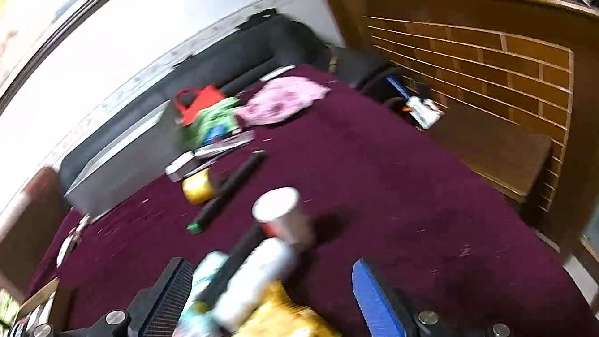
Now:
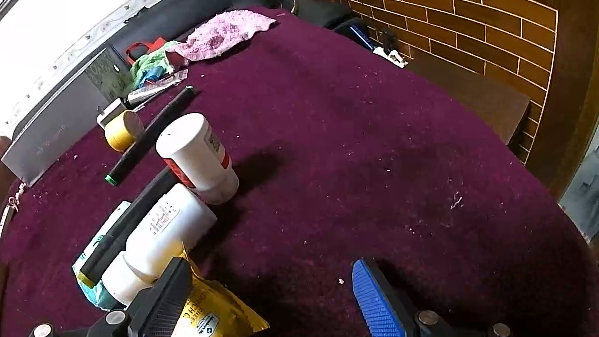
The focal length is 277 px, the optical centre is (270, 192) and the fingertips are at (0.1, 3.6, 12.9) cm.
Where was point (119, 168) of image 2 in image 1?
[202, 219]
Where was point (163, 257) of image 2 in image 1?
[262, 291]
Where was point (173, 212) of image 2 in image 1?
[269, 259]
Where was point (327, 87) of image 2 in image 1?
[376, 157]
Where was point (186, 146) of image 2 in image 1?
[284, 214]
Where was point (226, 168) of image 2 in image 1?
[307, 227]
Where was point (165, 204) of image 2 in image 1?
[261, 253]
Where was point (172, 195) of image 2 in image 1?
[265, 247]
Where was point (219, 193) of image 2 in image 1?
[301, 245]
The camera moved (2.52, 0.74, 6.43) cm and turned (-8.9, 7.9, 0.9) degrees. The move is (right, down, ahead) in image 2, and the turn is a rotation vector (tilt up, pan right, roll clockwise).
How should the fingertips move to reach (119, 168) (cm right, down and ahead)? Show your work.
Same point in image 1: (202, 219)
Lens distortion: too large to triangulate
Depth ~ 24.9 cm
Right of the camera ~ -15.3 cm
Down from the camera ~ -2.4 cm
Offset = (right, down, depth) - fingertips = (-15.3, -2.4, 24.9) - (0.1, 3.6, 12.9) = (-15.4, -6.0, 12.0) cm
If I closed now, would that point be between the fingertips? no
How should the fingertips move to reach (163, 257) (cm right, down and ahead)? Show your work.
Same point in image 1: (262, 291)
Lens distortion: too large to triangulate
Depth ~ 14.0 cm
Right of the camera ~ -5.9 cm
Down from the camera ~ 3.6 cm
Offset = (right, down, depth) - fingertips = (-5.9, 3.6, 14.0) - (0.1, 3.6, 12.9) = (-6.0, 0.0, 1.1) cm
If I closed now, would that point be between the fingertips? no
